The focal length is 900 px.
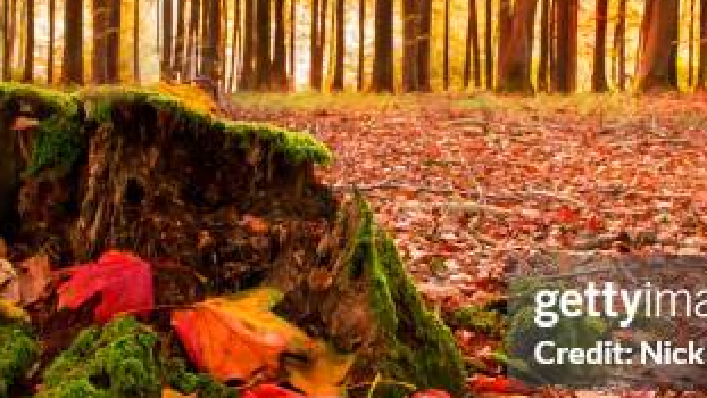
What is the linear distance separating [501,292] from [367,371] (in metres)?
1.43

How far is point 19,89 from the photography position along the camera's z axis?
8.89 feet

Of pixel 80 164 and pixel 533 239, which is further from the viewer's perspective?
pixel 533 239

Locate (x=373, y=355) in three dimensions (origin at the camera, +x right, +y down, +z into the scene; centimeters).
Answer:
(5, 41, 237)

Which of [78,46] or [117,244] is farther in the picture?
[78,46]

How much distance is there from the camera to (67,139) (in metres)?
2.68

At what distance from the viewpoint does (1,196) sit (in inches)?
109

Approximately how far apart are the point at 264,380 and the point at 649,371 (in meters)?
1.40

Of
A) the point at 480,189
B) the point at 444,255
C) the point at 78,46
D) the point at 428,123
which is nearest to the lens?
the point at 444,255

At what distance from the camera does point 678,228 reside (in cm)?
476

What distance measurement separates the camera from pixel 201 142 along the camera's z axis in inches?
104

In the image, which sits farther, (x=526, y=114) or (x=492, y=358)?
(x=526, y=114)

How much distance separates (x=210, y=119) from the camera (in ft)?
8.55

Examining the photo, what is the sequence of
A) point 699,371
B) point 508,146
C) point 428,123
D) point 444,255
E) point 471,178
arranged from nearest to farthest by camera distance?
point 699,371
point 444,255
point 471,178
point 508,146
point 428,123

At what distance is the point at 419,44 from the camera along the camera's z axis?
60.4 feet

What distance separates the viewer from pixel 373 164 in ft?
25.1

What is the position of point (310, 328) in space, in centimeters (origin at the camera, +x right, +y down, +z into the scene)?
(-11, 35, 243)

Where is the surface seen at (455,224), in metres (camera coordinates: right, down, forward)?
(0.57, 0.14, 5.02)

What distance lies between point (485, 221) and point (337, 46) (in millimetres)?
21729

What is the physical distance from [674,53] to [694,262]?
13.4 metres

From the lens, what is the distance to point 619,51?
30.1 metres

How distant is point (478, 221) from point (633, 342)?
2057 millimetres

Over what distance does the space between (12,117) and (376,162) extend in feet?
17.1
